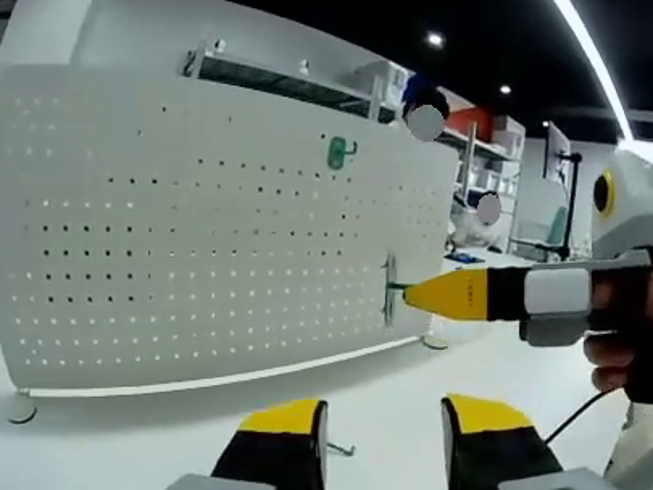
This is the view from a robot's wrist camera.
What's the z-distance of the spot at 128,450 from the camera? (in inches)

10.2

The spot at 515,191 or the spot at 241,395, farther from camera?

spot at 515,191

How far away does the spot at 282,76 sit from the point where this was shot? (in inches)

90.5

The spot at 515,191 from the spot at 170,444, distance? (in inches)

202.1

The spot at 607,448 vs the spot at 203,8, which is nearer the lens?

spot at 607,448

